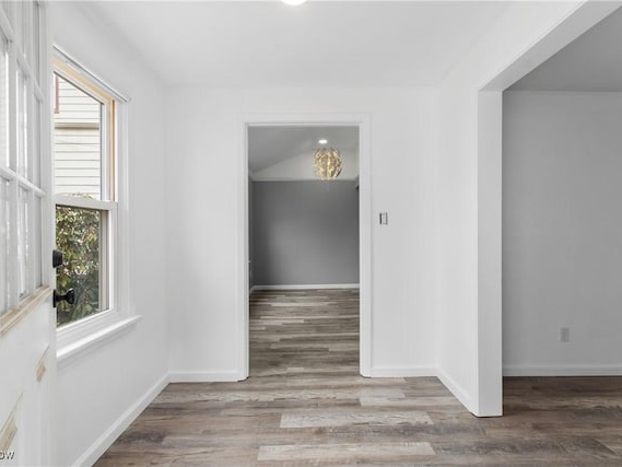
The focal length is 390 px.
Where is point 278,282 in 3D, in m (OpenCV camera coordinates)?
(-0.70, 1.04, 8.13)

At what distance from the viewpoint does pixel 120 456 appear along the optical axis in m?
2.04

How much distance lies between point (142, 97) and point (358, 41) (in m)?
1.51

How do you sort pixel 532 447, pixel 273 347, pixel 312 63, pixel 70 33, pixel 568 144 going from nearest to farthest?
1. pixel 70 33
2. pixel 532 447
3. pixel 312 63
4. pixel 568 144
5. pixel 273 347

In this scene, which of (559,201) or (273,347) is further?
(273,347)

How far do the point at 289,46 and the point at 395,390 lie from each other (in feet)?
8.31

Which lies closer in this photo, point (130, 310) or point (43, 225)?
point (43, 225)

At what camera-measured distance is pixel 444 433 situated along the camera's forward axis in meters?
2.30

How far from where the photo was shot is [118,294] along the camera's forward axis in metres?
2.44

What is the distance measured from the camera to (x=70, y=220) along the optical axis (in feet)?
6.61

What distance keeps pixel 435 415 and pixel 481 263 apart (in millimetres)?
1030

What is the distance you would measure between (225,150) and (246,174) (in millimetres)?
253

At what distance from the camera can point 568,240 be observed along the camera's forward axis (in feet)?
10.7

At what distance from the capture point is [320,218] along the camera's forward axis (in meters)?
8.28

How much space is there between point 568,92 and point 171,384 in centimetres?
402

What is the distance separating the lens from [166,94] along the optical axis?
121 inches

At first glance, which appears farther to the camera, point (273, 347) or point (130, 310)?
point (273, 347)

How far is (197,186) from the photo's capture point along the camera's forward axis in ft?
10.2

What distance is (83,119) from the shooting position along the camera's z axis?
2.16 metres

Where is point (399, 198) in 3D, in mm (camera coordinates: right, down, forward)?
(729, -289, 3200)

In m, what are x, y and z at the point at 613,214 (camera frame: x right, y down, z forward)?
(2.52, -0.15, 3.26)

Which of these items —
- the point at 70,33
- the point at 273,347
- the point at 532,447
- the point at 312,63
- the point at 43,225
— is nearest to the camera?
the point at 43,225

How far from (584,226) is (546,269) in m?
0.47
